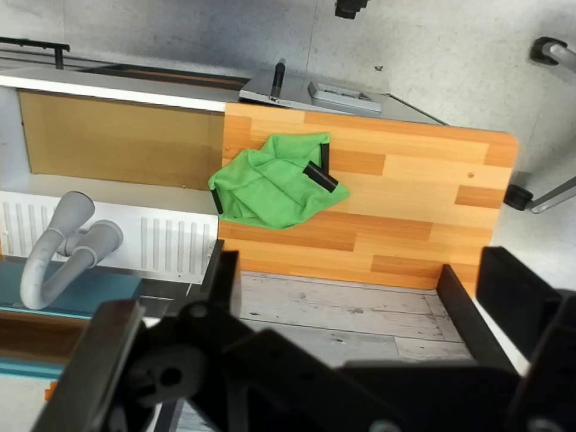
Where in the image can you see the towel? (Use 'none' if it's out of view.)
column 272, row 183
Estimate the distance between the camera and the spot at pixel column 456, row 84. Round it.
42 inches
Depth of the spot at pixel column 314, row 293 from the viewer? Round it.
24 inches
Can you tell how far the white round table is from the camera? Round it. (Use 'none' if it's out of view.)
none
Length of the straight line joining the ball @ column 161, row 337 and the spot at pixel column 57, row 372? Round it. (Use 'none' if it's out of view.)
none
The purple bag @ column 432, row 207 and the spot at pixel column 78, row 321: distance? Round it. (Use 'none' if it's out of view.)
none
